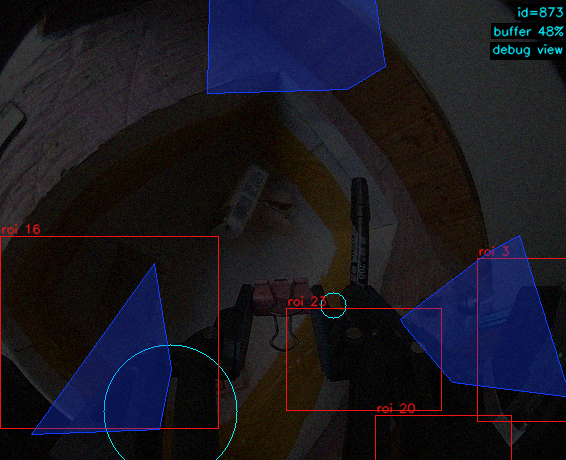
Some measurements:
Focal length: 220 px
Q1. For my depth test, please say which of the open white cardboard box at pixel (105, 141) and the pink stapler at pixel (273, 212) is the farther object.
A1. pink stapler

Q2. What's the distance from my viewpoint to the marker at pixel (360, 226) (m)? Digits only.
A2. 0.147

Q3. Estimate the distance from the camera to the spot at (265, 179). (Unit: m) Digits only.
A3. 0.217

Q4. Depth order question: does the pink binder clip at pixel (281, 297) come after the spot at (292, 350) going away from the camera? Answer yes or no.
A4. no

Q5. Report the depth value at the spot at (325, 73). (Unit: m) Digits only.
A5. 0.451

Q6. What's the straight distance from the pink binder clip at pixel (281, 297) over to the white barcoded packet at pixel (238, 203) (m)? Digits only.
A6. 0.105

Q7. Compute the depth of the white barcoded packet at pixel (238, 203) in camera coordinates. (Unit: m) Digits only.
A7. 0.194

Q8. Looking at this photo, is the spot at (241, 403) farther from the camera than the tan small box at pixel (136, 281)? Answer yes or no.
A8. yes

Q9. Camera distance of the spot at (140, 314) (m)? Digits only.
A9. 0.131

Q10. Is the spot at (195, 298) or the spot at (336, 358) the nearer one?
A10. spot at (336, 358)

